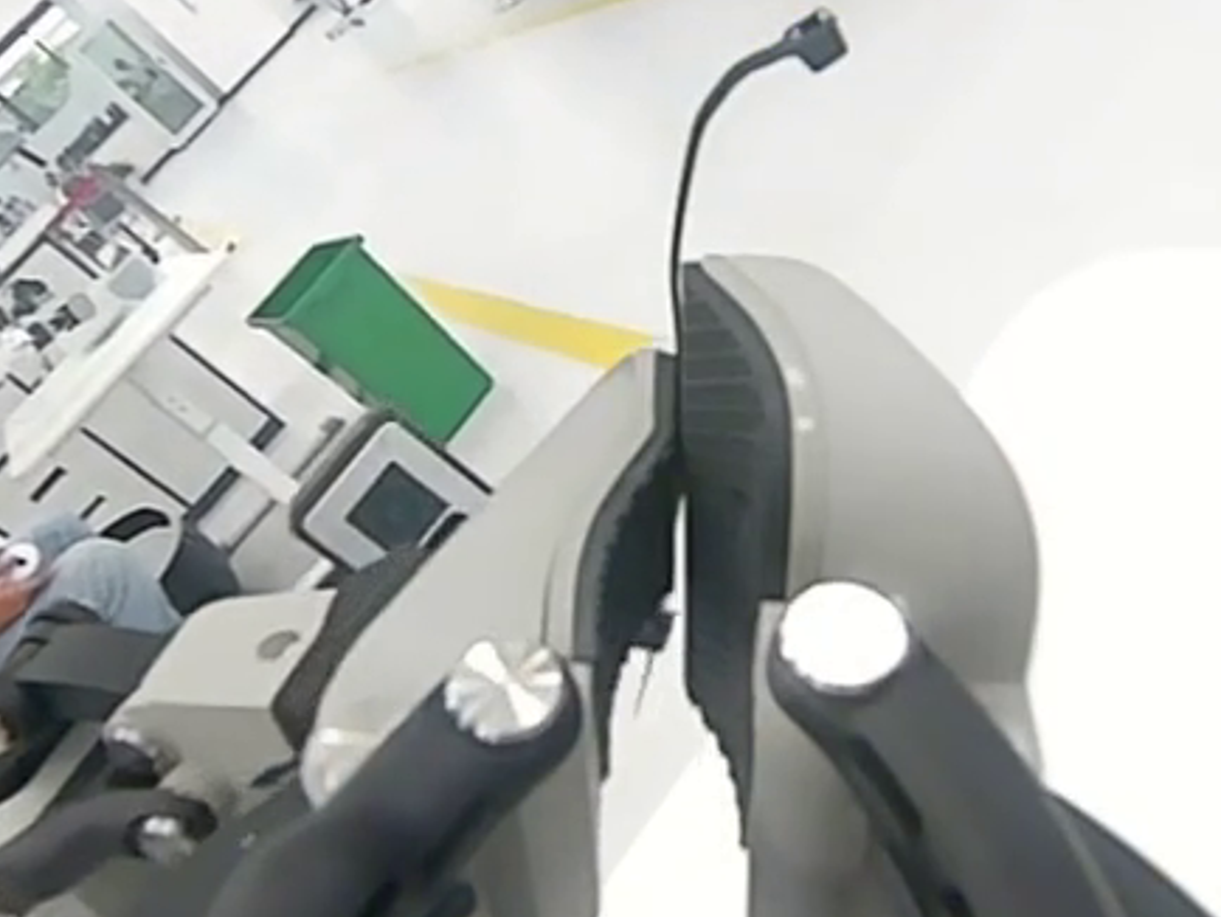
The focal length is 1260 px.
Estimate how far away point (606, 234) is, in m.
2.956
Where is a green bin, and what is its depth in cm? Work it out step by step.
Location: (330, 308)
Edge pixels: (287, 267), (477, 407)
Apparent size = sqrt((477 - 287)**2 + (407 - 267)**2) = 236 px
Real size ~ 49.0 cm
Depth = focal length * real size / apparent size = 1260 * 49.0 / 236 = 261.6 cm
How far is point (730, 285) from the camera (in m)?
0.115
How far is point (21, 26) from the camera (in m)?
5.907
